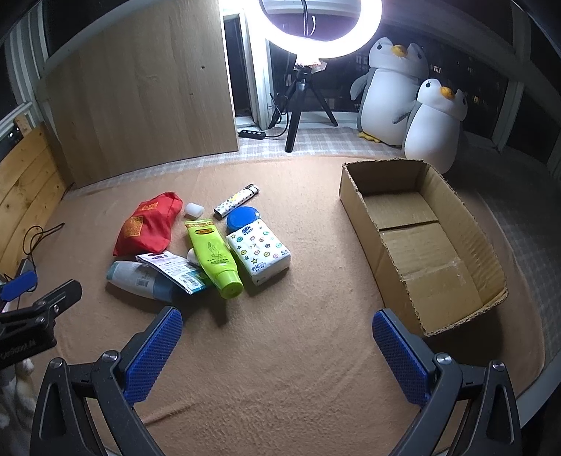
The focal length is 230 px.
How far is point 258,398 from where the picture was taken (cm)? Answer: Looks like 18.4 cm.
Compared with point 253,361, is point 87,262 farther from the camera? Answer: yes
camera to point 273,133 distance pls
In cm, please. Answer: Roughly 53.0 cm from the viewpoint.
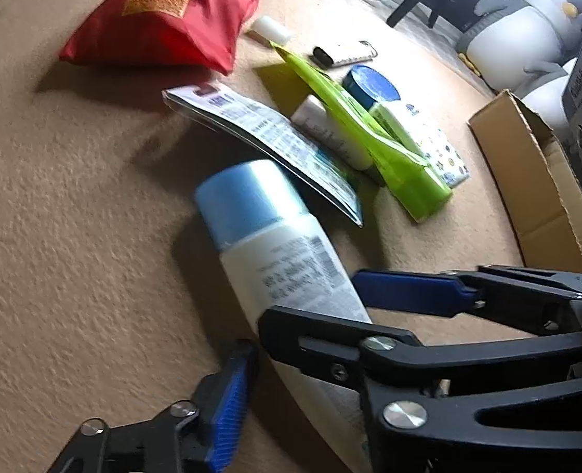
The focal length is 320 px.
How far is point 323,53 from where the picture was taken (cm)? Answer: Looks like 24.4 cm.
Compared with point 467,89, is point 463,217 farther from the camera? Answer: no
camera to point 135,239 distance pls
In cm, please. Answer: Roughly 13.2 cm from the viewpoint.
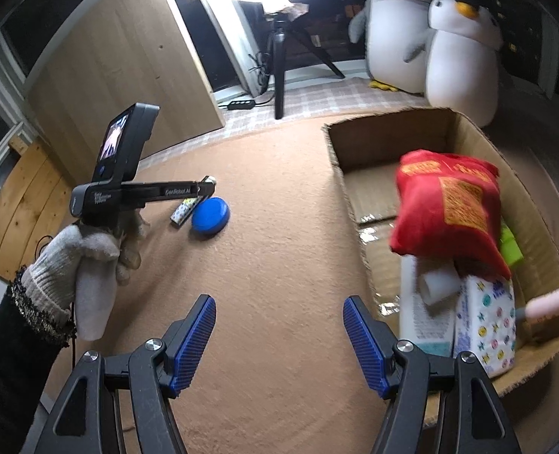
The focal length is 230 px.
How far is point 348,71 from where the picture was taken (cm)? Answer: Looks like 40.9 cm.
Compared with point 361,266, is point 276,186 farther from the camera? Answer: yes
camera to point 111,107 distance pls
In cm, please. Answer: Roughly 36.5 cm from the viewpoint.
